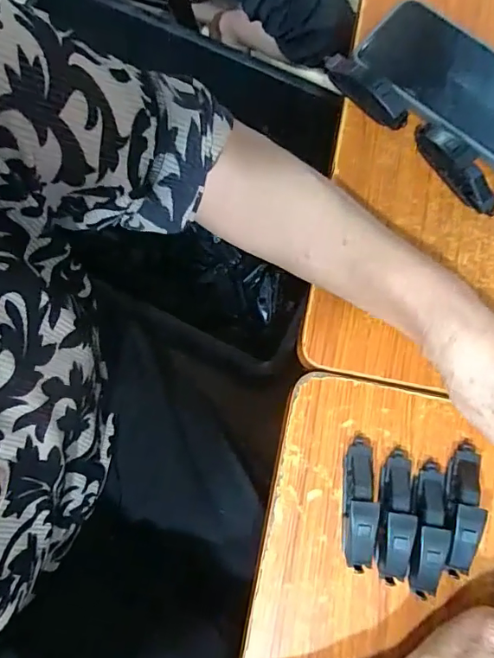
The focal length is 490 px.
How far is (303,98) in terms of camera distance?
72.4cm

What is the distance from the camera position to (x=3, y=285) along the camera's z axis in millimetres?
242

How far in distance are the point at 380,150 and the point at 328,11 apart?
40.8 cm

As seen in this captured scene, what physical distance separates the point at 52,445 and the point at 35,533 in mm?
55

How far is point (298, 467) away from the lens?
12.99 inches

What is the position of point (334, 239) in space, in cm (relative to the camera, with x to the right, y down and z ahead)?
(5.5, -5.6, 31.3)

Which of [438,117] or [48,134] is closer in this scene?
[48,134]

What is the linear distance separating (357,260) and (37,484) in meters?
0.243

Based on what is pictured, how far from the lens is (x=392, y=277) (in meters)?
0.305

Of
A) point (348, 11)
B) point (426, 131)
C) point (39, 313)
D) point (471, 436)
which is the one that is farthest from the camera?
point (348, 11)

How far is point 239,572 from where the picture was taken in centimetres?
41.1

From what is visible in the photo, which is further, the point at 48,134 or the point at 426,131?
the point at 426,131

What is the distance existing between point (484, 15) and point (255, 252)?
30.7cm

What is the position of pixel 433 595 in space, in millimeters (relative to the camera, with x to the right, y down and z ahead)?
(117, 169, 313)

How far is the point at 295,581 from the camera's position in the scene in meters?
0.318

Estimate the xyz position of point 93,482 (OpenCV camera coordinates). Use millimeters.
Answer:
(-122, 123, 380)

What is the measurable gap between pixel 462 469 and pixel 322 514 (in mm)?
95

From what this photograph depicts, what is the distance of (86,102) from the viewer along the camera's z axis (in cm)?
23.6

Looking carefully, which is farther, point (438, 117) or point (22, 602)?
point (438, 117)

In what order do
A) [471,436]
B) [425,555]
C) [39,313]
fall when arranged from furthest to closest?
[471,436]
[425,555]
[39,313]

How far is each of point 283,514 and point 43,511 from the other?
0.154m

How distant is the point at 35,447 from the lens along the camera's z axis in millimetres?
283

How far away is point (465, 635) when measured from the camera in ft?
0.902
